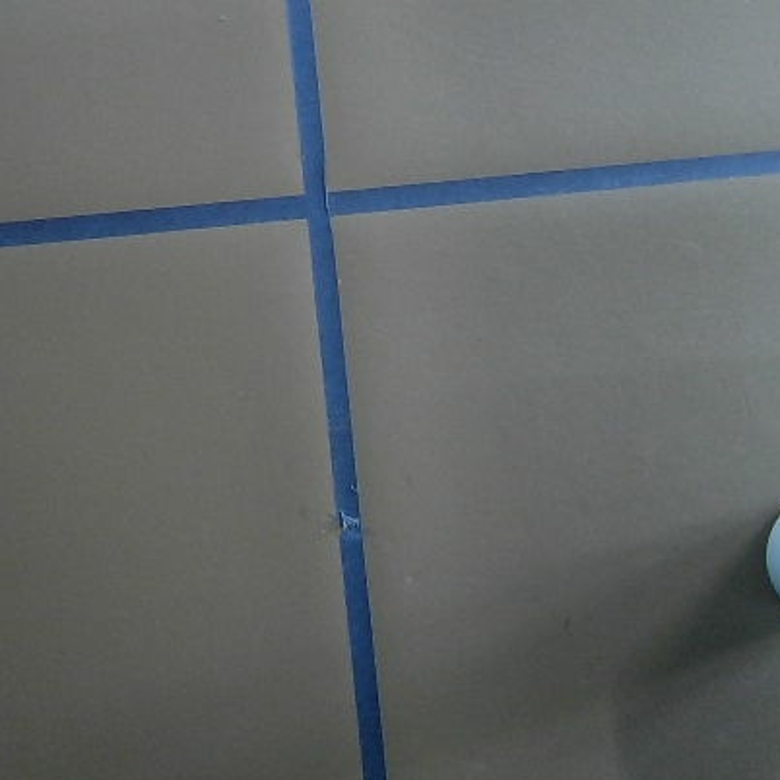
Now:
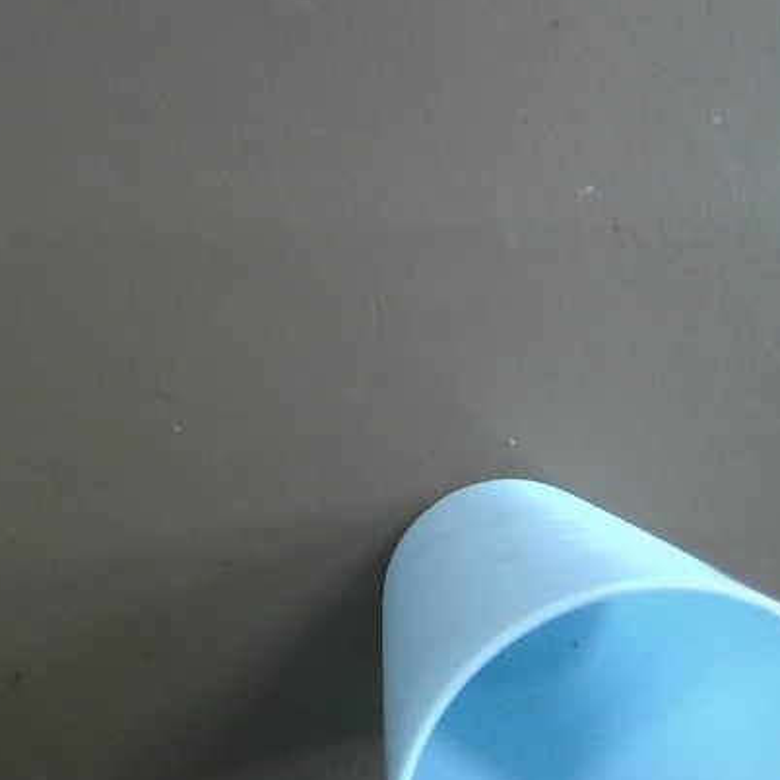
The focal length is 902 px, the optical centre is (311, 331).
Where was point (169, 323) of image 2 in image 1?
[638, 420]
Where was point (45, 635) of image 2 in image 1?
[582, 597]
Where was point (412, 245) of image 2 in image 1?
[761, 366]
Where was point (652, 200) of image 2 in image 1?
out of view
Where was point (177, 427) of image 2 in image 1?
[645, 476]
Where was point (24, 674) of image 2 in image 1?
[572, 620]
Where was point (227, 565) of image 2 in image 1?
[677, 550]
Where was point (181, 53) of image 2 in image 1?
[635, 278]
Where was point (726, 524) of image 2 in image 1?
out of view
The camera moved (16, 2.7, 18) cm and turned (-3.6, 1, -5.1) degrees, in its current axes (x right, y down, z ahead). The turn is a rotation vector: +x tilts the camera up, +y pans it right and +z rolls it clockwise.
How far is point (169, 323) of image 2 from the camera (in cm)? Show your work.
Same point in image 1: (638, 420)
Lens distortion: small
With the camera's turn undone = (638, 420) rotated by (3.6, -1, 5.1) degrees = (612, 390)
Parallax in x = 612 - 169 = 443 px
Pixels from centre = 612 - 311 = 301 px
Depth = (focal length * move right - pixels from centre * move ahead) / parallax = (902 * 16 - 301 * 18) / 443 = (14432 - 5418) / 443 = 9014 / 443 = 20.3 cm
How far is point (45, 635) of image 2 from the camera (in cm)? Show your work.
Same point in image 1: (582, 597)
Lens distortion: small
With the camera's turn undone = (582, 597) rotated by (3.6, -1, 5.1) degrees = (539, 557)
Parallax in x = 539 - 45 = 494 px
Pixels from centre = 539 - 311 = 228 px
Depth = (focal length * move right - pixels from centre * move ahead) / parallax = (902 * 16 - 228 * 18) / 494 = (14432 - 4104) / 494 = 10328 / 494 = 20.9 cm
